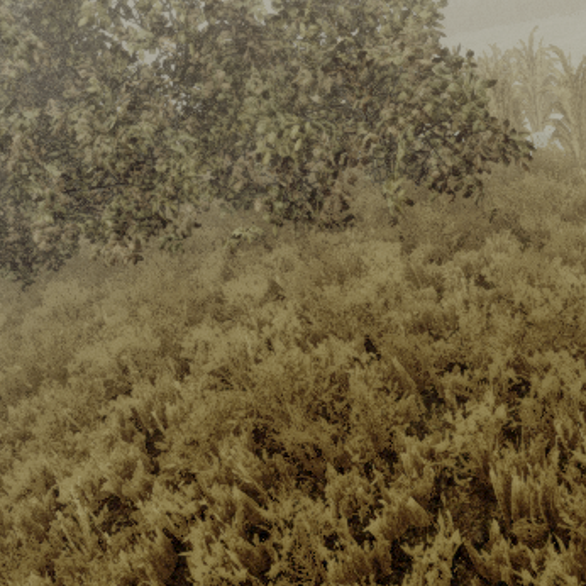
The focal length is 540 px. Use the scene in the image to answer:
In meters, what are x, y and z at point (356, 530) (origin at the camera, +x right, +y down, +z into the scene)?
(0.43, 1.51, 3.69)

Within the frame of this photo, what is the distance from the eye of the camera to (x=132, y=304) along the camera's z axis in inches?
299

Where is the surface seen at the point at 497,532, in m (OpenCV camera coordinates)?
(1.13, 1.30, 3.08)

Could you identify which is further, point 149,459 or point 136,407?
point 136,407

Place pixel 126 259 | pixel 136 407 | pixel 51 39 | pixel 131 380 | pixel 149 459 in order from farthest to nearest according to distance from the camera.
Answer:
pixel 51 39 → pixel 126 259 → pixel 131 380 → pixel 136 407 → pixel 149 459

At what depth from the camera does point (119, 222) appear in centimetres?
700

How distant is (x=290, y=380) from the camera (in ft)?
14.5

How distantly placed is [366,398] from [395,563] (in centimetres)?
104

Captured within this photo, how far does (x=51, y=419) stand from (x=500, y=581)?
4.08 metres

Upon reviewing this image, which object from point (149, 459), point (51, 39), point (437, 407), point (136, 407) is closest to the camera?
point (437, 407)

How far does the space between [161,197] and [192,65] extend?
1.91 metres

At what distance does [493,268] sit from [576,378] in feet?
7.02

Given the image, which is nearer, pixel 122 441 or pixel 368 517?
pixel 368 517

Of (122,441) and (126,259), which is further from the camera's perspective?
(126,259)

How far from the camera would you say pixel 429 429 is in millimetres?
4214

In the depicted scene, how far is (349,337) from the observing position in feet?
17.6

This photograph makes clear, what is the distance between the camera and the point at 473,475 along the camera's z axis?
3656mm

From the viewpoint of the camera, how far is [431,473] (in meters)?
3.67

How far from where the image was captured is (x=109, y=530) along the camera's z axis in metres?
4.52

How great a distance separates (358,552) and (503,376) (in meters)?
1.51

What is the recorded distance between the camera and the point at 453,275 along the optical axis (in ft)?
19.3

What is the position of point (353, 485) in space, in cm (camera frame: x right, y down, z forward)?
(43, 128, 384)

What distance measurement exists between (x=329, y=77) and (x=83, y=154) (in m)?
3.32
